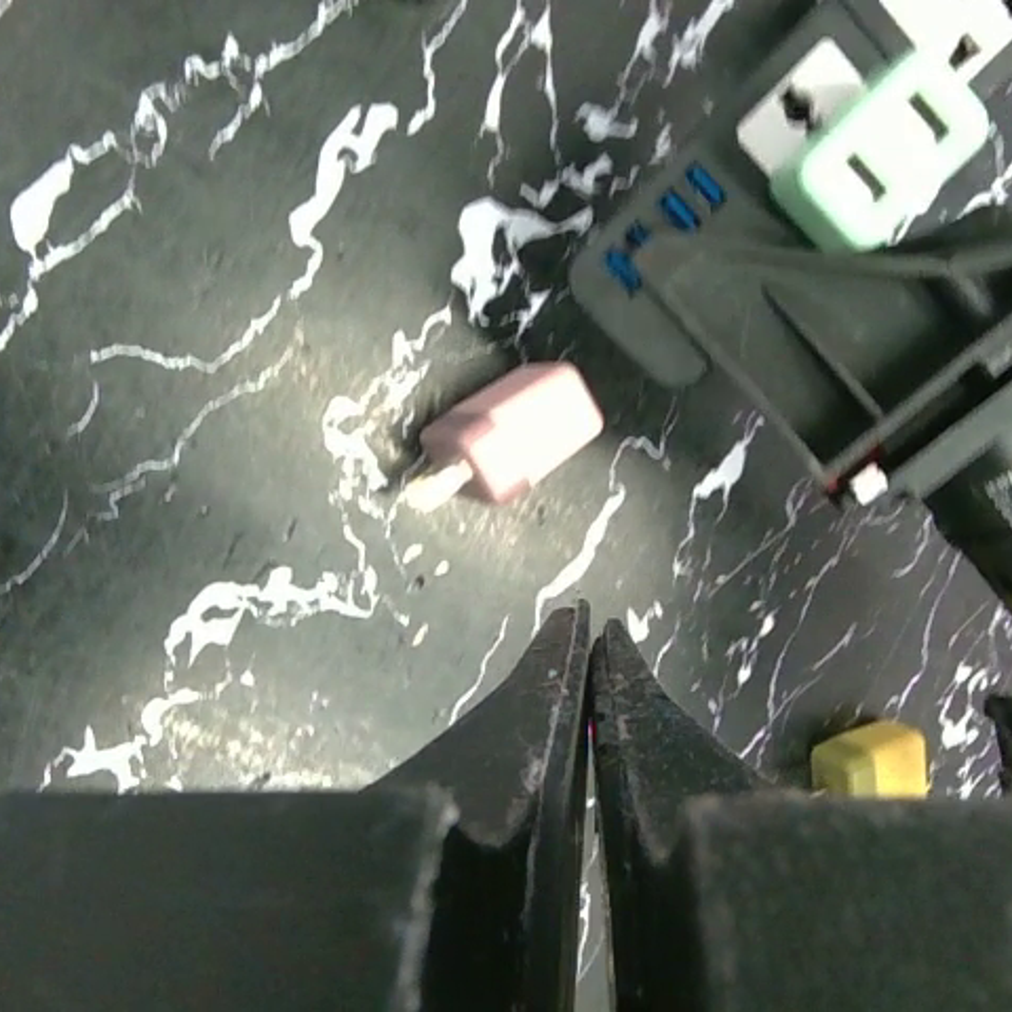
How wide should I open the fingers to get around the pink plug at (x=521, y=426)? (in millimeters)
Approximately 32 millimeters.

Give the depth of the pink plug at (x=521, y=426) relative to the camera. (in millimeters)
Around 275 millimeters.

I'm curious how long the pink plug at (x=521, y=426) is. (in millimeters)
Around 66 millimeters, longest side.

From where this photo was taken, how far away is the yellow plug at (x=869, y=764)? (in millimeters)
I'd estimate 382 millimeters.

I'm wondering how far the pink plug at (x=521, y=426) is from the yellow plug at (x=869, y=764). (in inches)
approx 8.6 inches

